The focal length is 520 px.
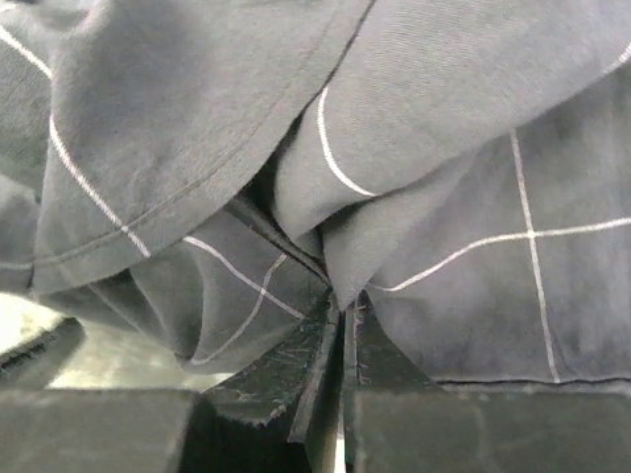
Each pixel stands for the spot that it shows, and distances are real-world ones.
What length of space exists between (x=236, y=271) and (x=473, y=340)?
0.244 ft

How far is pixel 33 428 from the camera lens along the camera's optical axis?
0.034 m

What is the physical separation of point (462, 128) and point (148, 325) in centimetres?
11.4

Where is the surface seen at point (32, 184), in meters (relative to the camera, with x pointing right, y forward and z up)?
(-0.078, 0.151, 0.015)

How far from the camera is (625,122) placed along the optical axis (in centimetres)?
13.1

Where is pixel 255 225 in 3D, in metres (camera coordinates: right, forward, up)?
(-0.015, 0.137, 0.003)

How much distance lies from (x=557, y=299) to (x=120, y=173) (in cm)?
12.2

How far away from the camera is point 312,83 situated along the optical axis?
0.383 feet

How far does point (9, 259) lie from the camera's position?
0.153 meters

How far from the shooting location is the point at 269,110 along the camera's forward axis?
11.9 cm

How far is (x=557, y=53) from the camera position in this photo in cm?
9.5

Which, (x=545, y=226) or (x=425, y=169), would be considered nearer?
(x=425, y=169)

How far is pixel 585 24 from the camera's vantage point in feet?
0.314

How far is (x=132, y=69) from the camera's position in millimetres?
123

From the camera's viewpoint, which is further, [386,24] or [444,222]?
[444,222]

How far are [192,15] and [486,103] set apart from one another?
3.00 inches

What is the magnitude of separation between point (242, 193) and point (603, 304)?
10.7 cm

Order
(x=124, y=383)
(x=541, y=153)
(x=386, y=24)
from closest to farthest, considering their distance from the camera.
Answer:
(x=386, y=24) → (x=541, y=153) → (x=124, y=383)

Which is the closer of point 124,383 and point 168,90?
point 168,90

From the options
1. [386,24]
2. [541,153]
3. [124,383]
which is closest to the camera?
[386,24]

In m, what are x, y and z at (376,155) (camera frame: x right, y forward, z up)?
(0.013, 0.105, 0.017)

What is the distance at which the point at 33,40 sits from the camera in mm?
127

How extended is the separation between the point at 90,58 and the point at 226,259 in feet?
0.180
